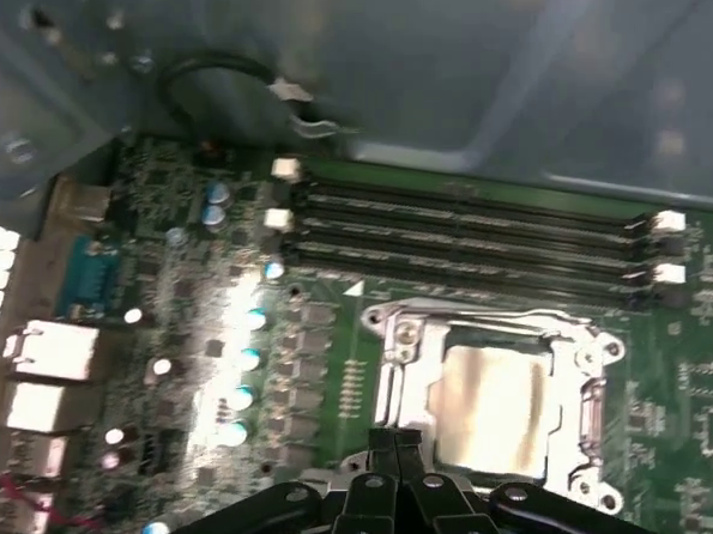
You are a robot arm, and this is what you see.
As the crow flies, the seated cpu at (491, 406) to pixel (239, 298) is 103 mm.
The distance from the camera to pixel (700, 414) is 179 mm.
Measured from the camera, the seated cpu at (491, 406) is 171 mm away.
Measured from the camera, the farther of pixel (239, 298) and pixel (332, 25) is pixel (239, 298).
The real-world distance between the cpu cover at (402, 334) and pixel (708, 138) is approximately 120 mm.
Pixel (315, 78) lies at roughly 152 mm from the camera.
